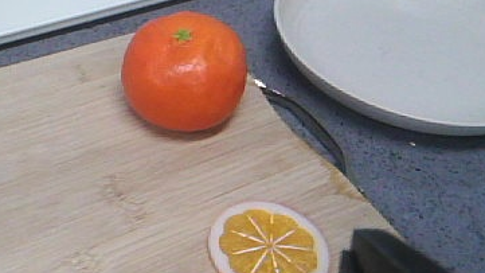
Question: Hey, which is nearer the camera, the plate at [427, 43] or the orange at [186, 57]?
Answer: The orange

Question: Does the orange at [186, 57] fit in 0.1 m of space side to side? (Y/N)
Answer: Y

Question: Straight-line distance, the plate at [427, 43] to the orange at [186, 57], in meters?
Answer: 0.218 m

